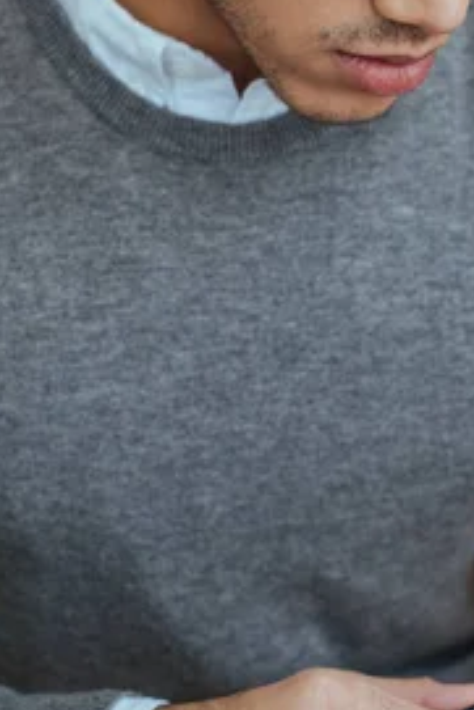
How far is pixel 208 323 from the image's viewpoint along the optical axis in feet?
4.34

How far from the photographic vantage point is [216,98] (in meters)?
1.33

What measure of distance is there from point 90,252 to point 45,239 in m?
0.03

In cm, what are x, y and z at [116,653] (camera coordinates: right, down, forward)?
(-8, 20, 141)

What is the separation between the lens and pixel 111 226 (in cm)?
132

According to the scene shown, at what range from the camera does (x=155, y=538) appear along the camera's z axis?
135 centimetres

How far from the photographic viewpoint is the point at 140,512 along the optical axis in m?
1.34

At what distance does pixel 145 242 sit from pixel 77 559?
0.70 feet

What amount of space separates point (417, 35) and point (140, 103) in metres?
0.21

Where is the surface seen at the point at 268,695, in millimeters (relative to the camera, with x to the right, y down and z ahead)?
(18, 191, 1157)

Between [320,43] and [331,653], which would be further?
[331,653]

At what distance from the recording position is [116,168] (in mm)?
1330

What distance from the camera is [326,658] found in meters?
1.44

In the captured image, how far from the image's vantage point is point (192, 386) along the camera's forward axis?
1.33 meters

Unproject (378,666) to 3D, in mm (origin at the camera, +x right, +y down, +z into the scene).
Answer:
(101, 223, 1478)

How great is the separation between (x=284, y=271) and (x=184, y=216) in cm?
7

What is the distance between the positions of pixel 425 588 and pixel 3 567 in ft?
0.97

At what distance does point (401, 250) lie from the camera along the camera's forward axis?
4.46 feet

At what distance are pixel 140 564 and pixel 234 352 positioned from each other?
0.15 m
